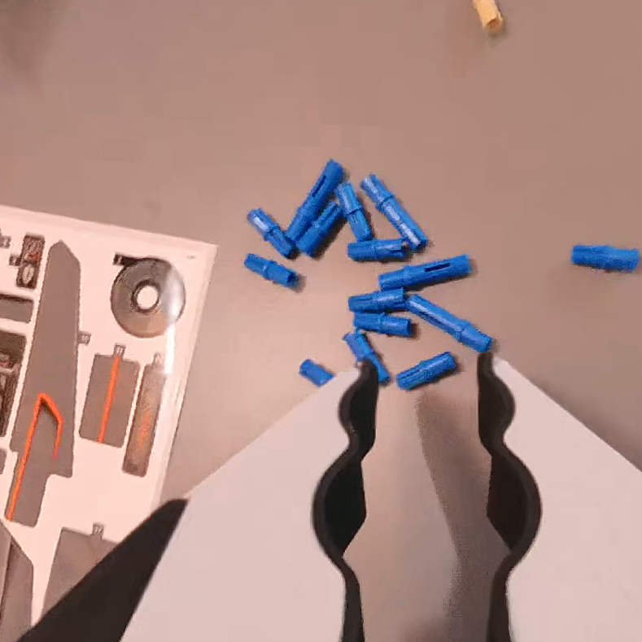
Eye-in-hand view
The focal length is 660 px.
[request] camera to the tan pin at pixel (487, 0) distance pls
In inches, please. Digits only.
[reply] 7.1
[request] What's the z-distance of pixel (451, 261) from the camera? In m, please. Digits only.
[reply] 0.169
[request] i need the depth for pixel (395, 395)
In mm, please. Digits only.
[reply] 172
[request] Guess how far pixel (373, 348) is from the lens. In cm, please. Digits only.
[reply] 17.7
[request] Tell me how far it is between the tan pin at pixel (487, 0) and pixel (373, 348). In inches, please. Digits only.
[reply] 3.7
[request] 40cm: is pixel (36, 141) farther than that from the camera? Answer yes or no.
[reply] No
